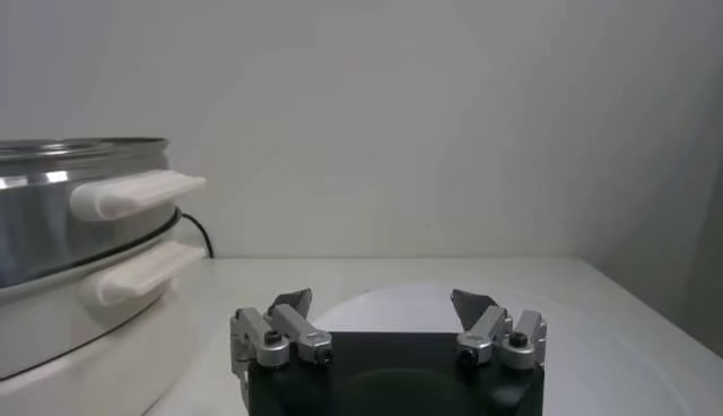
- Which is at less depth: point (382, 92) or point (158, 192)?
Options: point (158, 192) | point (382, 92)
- point (158, 192)
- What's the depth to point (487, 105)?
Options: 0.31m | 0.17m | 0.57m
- 0.57m
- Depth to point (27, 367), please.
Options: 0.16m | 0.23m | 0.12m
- 0.23m
